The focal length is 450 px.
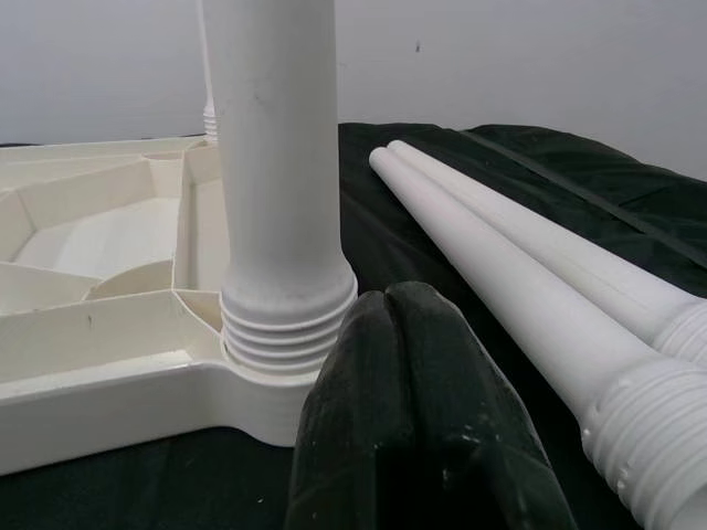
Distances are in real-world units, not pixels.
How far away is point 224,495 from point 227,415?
2.7 cm

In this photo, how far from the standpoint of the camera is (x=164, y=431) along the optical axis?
0.163 meters

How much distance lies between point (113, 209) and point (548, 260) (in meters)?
0.324

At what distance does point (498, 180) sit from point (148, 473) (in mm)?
343

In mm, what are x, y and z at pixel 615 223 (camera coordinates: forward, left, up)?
(333, -197, 26)

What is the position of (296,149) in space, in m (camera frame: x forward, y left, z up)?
(0.116, 0.015, 0.028)

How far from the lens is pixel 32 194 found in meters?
0.323

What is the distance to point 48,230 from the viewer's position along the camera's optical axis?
329 mm

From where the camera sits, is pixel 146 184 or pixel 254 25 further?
pixel 146 184

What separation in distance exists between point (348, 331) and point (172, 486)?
11.5 centimetres

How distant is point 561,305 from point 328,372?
0.140 m

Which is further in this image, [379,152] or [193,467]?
[379,152]

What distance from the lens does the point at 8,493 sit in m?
0.150

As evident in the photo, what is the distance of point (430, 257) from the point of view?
11.23 inches

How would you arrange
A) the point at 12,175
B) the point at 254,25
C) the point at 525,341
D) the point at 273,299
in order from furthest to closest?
the point at 12,175 > the point at 525,341 > the point at 273,299 > the point at 254,25

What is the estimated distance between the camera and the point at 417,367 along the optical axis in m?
0.063

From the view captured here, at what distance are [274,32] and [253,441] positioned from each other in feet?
0.444

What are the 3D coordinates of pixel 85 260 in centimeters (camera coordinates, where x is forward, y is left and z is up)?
(29.1, 17.7, -0.1)

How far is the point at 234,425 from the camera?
166 mm

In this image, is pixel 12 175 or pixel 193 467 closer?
pixel 193 467

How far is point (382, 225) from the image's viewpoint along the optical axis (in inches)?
12.92

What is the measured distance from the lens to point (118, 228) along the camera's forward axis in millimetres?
332

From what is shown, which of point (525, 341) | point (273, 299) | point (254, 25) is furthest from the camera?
point (525, 341)
